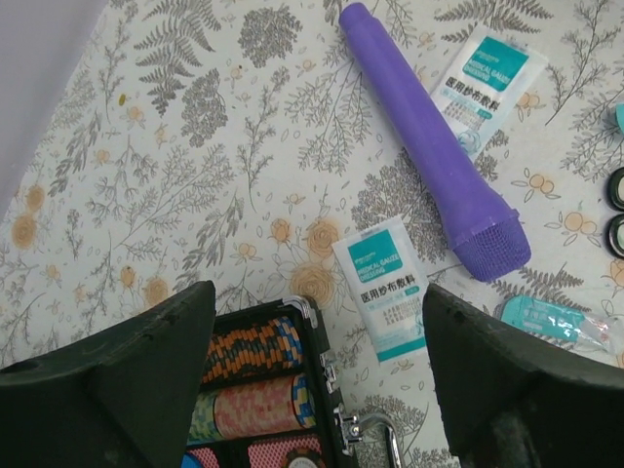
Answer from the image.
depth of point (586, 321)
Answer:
Around 0.268 m.
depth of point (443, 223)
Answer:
Around 0.290 m.
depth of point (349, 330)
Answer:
Around 0.333 m.
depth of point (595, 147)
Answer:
Around 0.280 m.
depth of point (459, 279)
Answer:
Around 0.306 m.
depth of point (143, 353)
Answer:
Around 0.091 m.
